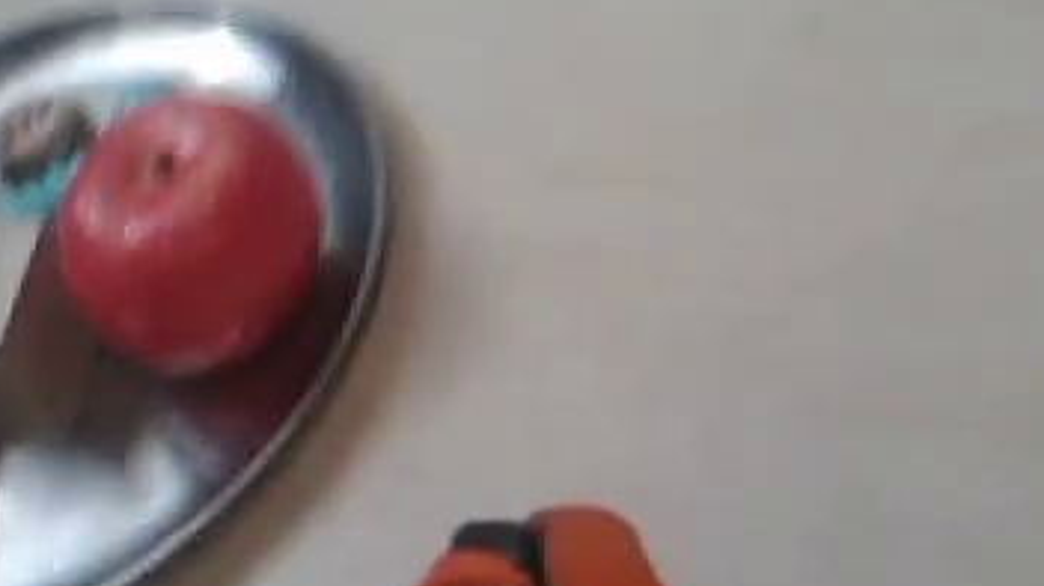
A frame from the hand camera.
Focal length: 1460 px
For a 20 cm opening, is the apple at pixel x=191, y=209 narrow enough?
yes
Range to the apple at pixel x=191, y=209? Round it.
about 43 cm
